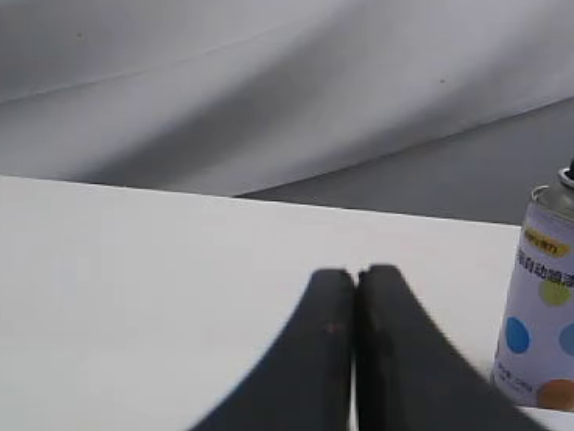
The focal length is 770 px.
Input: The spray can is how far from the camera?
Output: ~43.8 centimetres.
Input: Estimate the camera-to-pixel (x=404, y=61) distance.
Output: ~91.9 centimetres.
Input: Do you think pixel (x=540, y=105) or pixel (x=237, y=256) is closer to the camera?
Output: Pixel (x=237, y=256).
